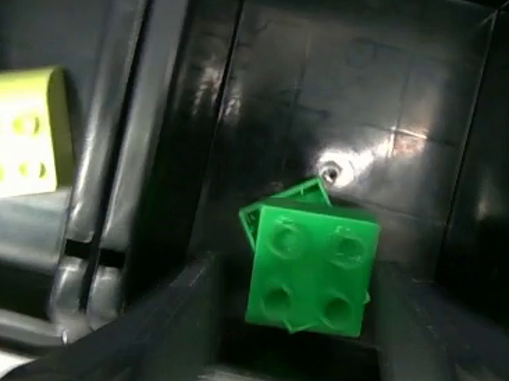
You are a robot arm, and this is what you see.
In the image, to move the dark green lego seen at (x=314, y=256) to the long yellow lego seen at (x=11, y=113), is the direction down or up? Up
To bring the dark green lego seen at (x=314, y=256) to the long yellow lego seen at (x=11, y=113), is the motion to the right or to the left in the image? Left
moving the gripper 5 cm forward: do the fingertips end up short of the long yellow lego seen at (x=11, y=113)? Yes
